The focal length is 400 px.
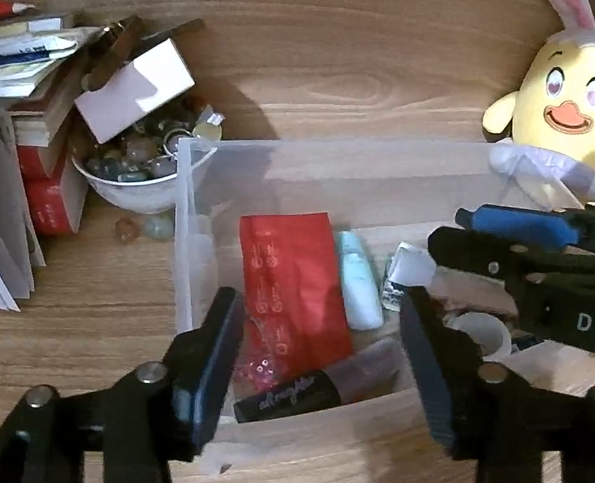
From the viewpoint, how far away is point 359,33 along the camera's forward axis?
29.4cm

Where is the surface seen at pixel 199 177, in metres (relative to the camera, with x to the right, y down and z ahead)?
(-0.058, -0.037, 0.229)

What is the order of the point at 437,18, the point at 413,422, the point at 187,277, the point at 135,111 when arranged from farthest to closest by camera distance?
1. the point at 437,18
2. the point at 135,111
3. the point at 413,422
4. the point at 187,277

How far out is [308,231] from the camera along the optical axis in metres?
0.243

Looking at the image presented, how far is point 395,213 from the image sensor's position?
294 mm

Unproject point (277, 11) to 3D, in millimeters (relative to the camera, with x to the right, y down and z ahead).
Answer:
(-17, -175, 268)

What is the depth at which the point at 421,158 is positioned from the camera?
0.257m

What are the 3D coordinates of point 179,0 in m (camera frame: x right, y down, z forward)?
(-0.090, -0.174, 0.243)

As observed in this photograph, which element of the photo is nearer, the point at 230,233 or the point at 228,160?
the point at 228,160

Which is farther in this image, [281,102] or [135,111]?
[281,102]

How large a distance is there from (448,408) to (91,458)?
17.8 cm

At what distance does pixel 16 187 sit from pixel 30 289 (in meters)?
0.068

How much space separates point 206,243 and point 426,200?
166 millimetres

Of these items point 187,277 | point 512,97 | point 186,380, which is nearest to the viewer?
point 186,380

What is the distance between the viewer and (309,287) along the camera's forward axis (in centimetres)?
22.5

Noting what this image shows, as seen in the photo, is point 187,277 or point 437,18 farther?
point 437,18

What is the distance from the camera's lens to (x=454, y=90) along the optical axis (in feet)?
1.171

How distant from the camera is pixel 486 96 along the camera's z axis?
0.369m

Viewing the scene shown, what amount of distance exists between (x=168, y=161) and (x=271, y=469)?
0.183m

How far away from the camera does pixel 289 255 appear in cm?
23.3

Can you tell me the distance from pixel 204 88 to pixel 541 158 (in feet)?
0.943

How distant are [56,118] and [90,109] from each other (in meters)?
0.024

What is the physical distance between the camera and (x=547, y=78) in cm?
28.9
